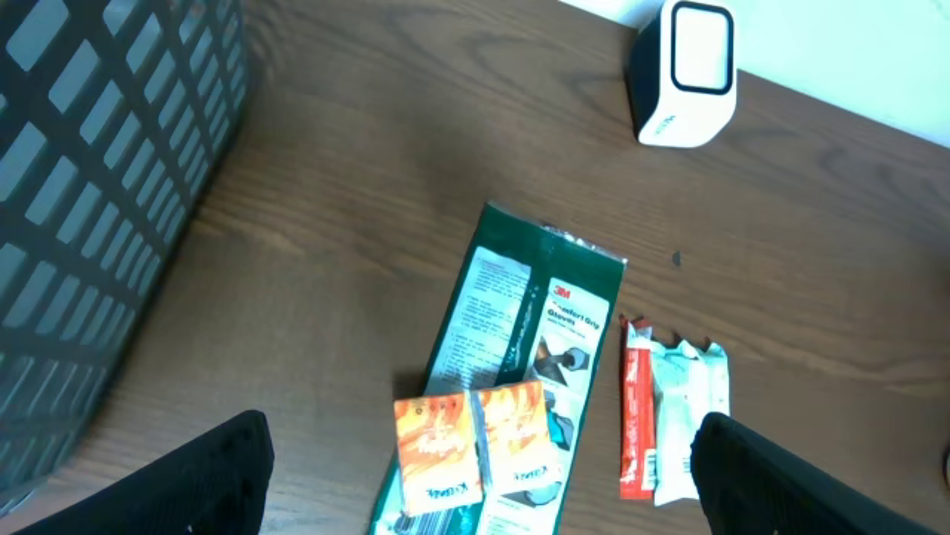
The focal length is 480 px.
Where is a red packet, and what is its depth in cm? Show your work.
Location: (639, 461)
Edges: (638, 321), (638, 498)
Apparent size = 498 − 321 = 177 px
Physical size ≈ 14.7 cm
Distance = focal length × physical size ÷ apparent size = 480 × 14.7 ÷ 177 = 39.9 cm
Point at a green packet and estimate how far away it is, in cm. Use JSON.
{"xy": [526, 321], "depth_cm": 40.6}
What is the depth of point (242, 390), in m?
0.345
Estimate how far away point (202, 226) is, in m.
0.369
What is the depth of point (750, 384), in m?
0.457
